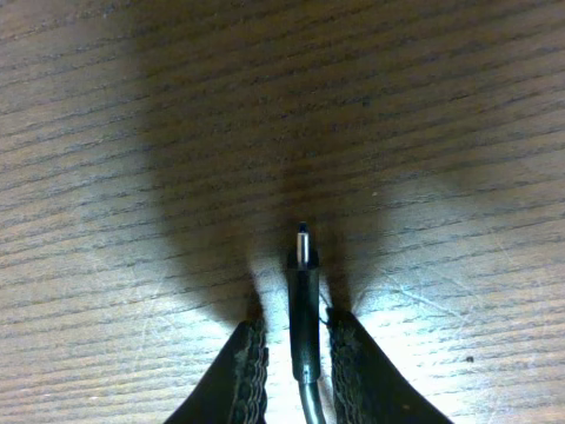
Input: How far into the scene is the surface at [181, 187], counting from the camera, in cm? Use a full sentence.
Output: Relative to the camera, the surface at [181, 187] sits at a depth of 7.9 cm.
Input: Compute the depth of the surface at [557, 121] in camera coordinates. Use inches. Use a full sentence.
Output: Measured from the camera, the surface at [557, 121] is 2.7 in away.
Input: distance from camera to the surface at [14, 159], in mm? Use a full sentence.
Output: The surface at [14, 159] lies at roughly 78 mm from the camera.
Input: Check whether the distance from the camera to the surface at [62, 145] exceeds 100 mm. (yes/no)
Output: no
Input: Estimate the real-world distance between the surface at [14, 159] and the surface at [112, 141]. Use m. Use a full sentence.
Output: The distance separating the surface at [14, 159] and the surface at [112, 141] is roughly 0.022 m.
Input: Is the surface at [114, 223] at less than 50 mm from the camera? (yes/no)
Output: no
